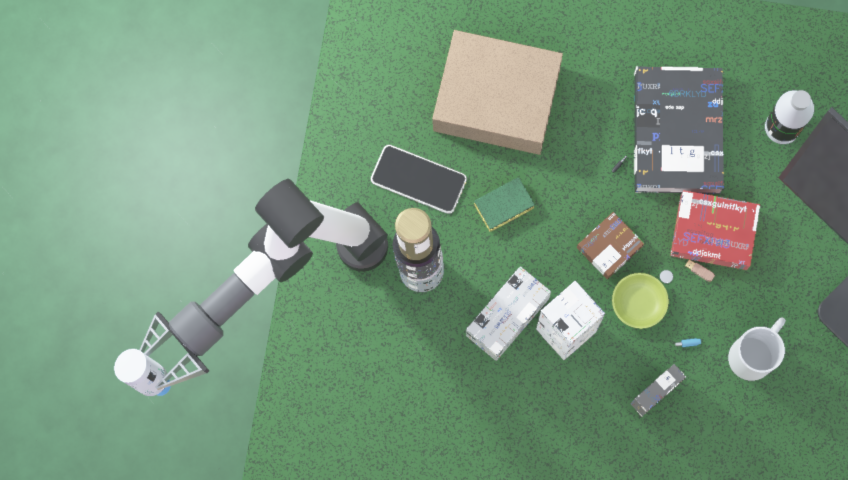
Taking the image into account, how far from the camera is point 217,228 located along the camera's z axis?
3.382 m

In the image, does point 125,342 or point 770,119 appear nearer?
point 770,119

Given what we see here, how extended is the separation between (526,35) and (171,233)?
0.962 m

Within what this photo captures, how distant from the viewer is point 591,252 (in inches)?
106.63

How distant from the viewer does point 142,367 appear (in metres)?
2.319

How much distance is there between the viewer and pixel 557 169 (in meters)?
2.770

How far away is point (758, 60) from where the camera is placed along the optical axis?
280.2 cm

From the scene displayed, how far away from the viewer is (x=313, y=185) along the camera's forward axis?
2776 millimetres

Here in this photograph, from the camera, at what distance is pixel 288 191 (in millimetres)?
2219

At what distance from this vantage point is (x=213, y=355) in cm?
332.5

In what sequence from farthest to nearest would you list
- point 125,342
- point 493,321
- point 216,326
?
point 125,342 > point 493,321 > point 216,326

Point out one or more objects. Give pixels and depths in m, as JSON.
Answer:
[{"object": "box", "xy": [610, 245], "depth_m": 2.710}]

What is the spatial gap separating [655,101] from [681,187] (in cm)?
15.6

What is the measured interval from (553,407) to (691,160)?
47.6 centimetres

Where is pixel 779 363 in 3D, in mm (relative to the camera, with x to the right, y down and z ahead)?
(567, 197, 2589)

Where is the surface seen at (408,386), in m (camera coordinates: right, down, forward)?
(-0.026, 0.243, 2.698)

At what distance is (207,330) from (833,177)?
949 millimetres

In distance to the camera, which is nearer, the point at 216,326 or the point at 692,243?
the point at 216,326
